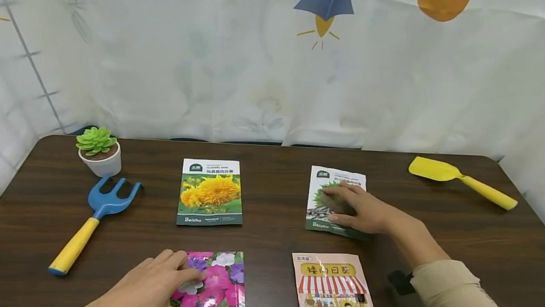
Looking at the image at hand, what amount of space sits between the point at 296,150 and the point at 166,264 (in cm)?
40.6

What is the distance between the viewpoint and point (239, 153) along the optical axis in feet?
2.200

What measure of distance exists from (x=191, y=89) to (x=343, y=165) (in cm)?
36.3

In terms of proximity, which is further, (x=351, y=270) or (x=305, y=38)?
(x=305, y=38)

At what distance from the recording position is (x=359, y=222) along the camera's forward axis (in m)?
0.517

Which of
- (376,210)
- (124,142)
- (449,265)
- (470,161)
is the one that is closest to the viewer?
(449,265)

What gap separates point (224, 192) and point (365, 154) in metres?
0.352

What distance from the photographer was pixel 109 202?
1.669ft

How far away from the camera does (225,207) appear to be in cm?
55.5

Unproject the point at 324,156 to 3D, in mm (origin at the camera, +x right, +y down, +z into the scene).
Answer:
(115, 7, 721)

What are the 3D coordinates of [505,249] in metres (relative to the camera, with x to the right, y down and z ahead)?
(0.418, 0.193, 0.586)

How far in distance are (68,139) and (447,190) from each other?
0.804 m

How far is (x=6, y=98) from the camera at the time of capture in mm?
528

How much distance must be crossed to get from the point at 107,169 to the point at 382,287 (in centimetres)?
51.6

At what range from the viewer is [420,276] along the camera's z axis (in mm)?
399

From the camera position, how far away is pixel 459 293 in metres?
0.366

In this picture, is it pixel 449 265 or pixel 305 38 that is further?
pixel 305 38

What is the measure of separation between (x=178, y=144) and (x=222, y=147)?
3.88 inches

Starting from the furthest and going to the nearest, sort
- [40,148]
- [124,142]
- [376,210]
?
[124,142]
[40,148]
[376,210]

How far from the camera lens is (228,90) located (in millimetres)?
629

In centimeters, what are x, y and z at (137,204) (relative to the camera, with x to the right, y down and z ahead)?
(-24.2, 10.0, 54.4)

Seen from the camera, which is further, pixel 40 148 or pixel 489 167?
pixel 489 167

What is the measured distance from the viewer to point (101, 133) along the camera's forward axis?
53.4cm
